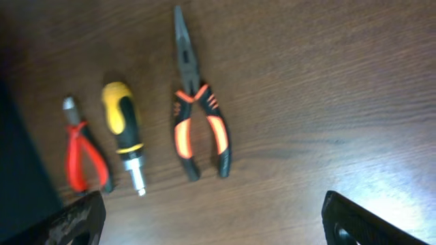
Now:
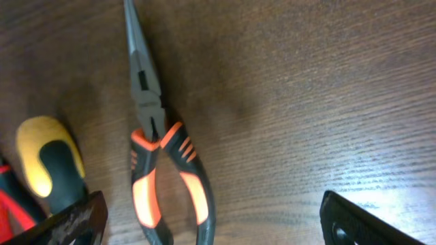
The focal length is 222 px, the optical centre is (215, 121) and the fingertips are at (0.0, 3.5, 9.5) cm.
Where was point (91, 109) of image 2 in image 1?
[147, 80]
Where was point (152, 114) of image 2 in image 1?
[190, 78]
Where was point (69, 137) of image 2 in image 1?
[133, 97]
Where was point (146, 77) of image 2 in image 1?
[187, 54]
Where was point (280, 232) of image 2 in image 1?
[278, 164]
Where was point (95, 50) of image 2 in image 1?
[152, 39]
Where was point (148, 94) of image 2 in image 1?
[188, 65]
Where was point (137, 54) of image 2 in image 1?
[183, 39]
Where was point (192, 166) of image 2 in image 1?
[216, 112]
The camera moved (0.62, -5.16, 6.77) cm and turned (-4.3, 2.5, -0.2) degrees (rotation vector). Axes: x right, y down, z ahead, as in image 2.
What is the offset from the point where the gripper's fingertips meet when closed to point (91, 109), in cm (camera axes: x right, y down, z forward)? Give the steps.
In image 1: (147, 80)
Lens distortion: small
Without the rotation = (147, 80) rotated by (4.3, -2.5, 0.2) degrees = (135, 61)
Shift in y = 61 - 109 = -48 px
Pixels from centre = 61 - 121 = -60 px
Depth = (focal length * move down - pixels from centre * move ahead) / shift = (222 * (-5.16) - (-60) * 6.77) / (-48) = (-1145.52 - (-406.2)) / (-48) = -739.32 / (-48) = 15.4 cm
Right of the camera: about -8.7 cm
Down from the camera: about -0.9 cm
Offset = (right, down, depth) - fingertips = (-8.7, -0.9, 15.4) - (0.0, 3.5, 9.5) = (-8.7, -4.4, 5.9) cm
Between the fingers? no
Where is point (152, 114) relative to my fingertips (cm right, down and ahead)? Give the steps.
In image 1: (190, 78)
Lens distortion: small
Without the rotation = (190, 78) rotated by (4.3, -2.5, 0.2) degrees = (180, 60)
Shift in y = 60 - 114 = -54 px
Pixels from centre = 60 - 121 = -61 px
Depth = (focal length * move down - pixels from centre * move ahead) / shift = (222 * (-5.16) - (-61) * 6.77) / (-54) = (-1145.52 - (-412.97)) / (-54) = -732.55 / (-54) = 13.6 cm
Right of the camera = (x - centre x) * depth / focal length = (152 - 215) * 13.6 / 222 = -3.9 cm
Down from the camera = (y - centre y) * depth / focal length = (114 - 121) * 13.6 / 222 = -0.4 cm
Offset = (right, down, depth) - fingertips = (-3.9, -0.4, 13.6) - (0.0, 3.5, 9.5) = (-3.9, -3.9, 4.1) cm
Between the fingers? no
